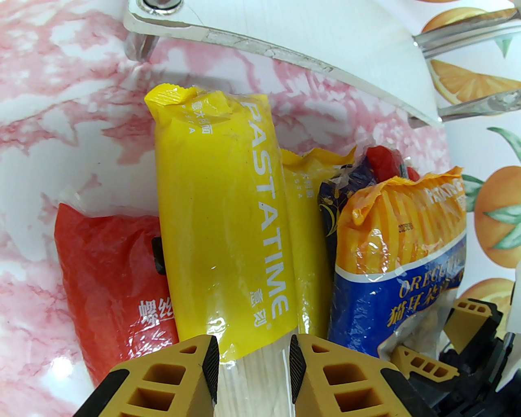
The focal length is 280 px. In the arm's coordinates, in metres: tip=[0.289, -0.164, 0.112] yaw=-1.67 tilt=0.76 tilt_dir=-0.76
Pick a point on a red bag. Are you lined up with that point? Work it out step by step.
Red bag: pixel (118, 297)
Spot straight below the gripper: (194, 310)
Gap right in the picture ≈ -0.036 m
Gap up in the picture ≈ 0.003 m
Picture right, in the arm's axes = (cos(yaw), sin(yaw)) = (cos(-1.67), sin(-1.67)) = (-0.099, -0.995)
Picture up, in the arm's axes = (-sin(yaw), cos(yaw)) = (0.995, -0.099)
Move = gap right · picture right + gap up · picture up = -0.036 · (-0.099, -0.995) + 0.003 · (0.995, -0.099) = (0.007, 0.036) m
Target = tip + move = (0.289, -0.164) + (0.007, 0.036) = (0.296, -0.128) m
Length of the move = √(0.007² + 0.036²) = 0.037 m
Lined up (within 0.02 m)? 0.037 ≥ 0.02, so no
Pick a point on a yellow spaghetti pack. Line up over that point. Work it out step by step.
Yellow spaghetti pack: pixel (400, 249)
Spot straight below the gripper: (194, 310)
Gap right in the picture ≈ 0.096 m
Gap up in the picture ≈ 0.028 m
Picture right, in the arm's axes = (cos(yaw), sin(yaw)) = (cos(-1.67), sin(-1.67)) = (-0.099, -0.995)
Picture up, in the arm's axes = (-sin(yaw), cos(yaw)) = (0.995, -0.099)
Move = gap right · picture right + gap up · picture up = 0.096 · (-0.099, -0.995) + 0.028 · (0.995, -0.099) = (0.018, -0.098) m
Target = tip + move = (0.289, -0.164) + (0.018, -0.098) = (0.307, -0.262) m
Length of the move = √(0.018² + (-0.098)²) = 0.100 m
Lined up to begin with (within 0.02 m)? 0.100 ≥ 0.02, so no
